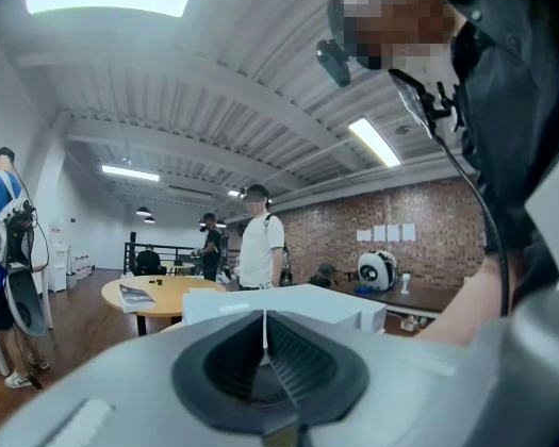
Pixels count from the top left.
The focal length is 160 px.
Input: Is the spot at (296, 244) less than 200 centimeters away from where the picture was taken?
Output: No
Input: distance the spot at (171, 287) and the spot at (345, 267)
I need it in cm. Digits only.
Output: 319.3
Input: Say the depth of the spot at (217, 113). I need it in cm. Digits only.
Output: 192.5
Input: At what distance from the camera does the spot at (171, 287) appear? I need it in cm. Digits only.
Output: 110.7
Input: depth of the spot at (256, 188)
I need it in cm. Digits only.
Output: 136.8
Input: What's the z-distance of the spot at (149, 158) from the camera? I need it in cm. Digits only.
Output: 278.2
